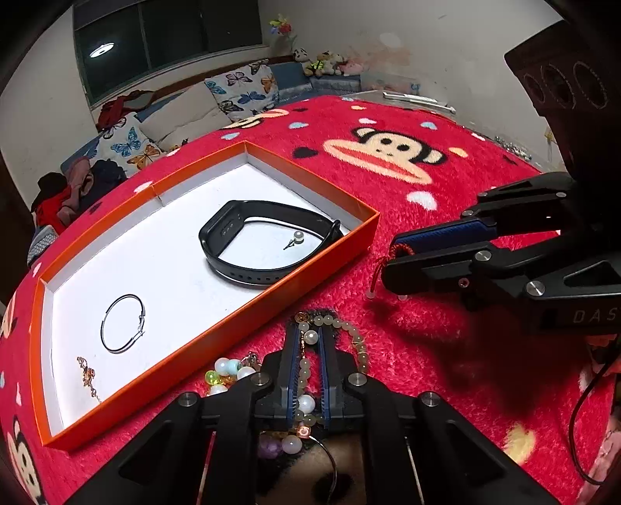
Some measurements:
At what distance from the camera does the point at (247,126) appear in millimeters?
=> 359
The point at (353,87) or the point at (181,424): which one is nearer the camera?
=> point at (181,424)
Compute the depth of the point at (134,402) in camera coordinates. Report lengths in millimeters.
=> 89
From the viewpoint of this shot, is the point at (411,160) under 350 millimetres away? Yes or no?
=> Yes.
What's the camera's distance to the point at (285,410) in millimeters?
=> 70
